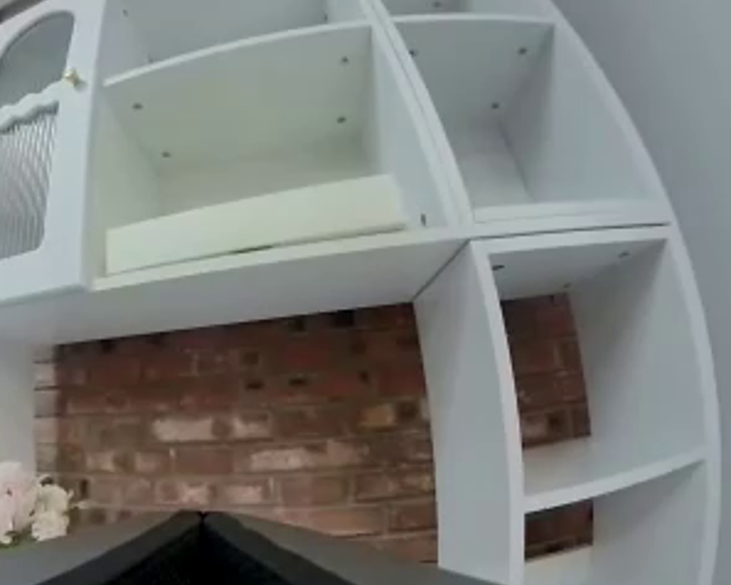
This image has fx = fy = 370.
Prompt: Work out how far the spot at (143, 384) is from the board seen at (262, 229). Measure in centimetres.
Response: 44.1 centimetres.

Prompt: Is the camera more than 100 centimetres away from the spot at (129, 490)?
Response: Nope.

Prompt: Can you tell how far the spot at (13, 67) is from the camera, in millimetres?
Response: 414 millimetres.

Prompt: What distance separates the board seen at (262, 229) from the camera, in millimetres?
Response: 371 millimetres.

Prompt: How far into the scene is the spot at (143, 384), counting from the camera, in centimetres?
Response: 59.1 centimetres.

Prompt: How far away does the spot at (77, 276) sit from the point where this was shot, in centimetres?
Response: 31.7 centimetres.

